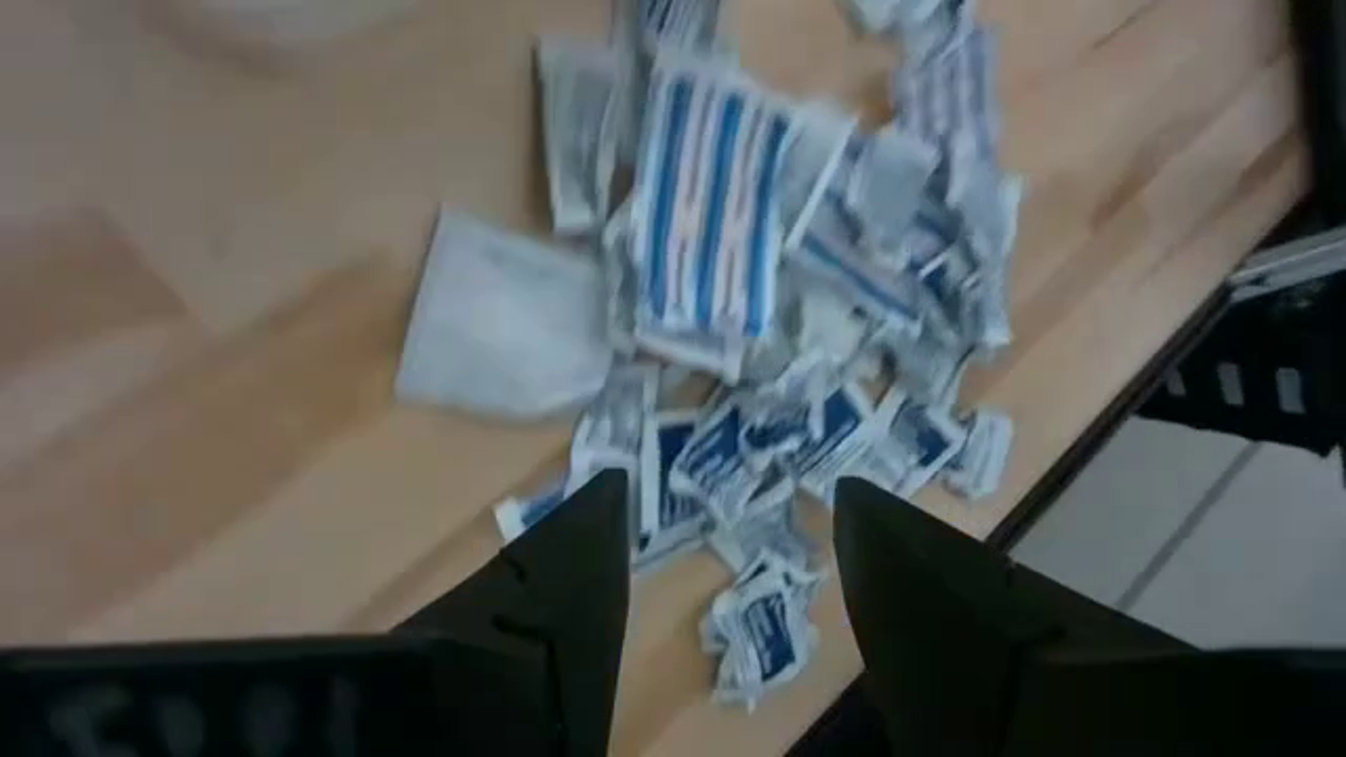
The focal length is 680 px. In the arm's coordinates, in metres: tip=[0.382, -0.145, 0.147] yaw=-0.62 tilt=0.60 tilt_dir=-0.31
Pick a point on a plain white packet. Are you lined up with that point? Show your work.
Plain white packet: at (507, 350)
Where the gripper would land if it went straight down: (490, 387)
Error right in the picture ~ 0.006 m
Error up in the picture ~ 0.012 m
Picture right, in the arm's axes = (cos(yaw), sin(yaw)) = (cos(-0.62), sin(-0.62)) = (0.814, -0.581)
Picture up, in the arm's axes = (-sin(yaw), cos(yaw)) = (0.581, 0.814)
Move = error right * picture right + error up * picture up = 0.006 * (0.814, -0.581) + 0.012 * (0.581, 0.814) = (0.012, 0.006) m
Goal = tip + move = (0.382, -0.145) + (0.012, 0.006) = (0.394, -0.139) m
Length of the move = sqrt(0.012**2 + 0.006**2) = 0.013 m
Lined up (within 0.02 m)? 0.013 < 0.02, so yes
